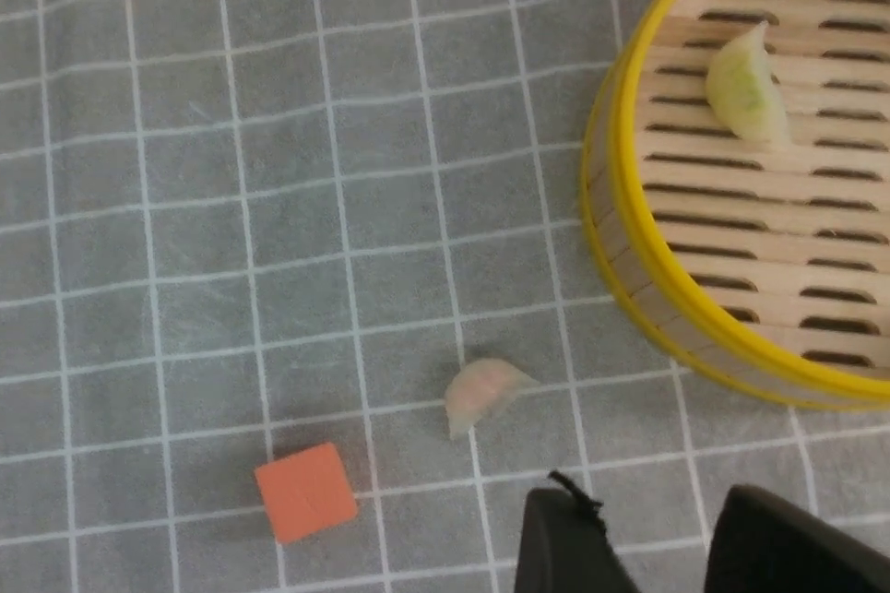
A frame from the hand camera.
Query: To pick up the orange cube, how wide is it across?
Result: 37 millimetres
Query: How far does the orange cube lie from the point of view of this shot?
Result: Close to 359 millimetres.
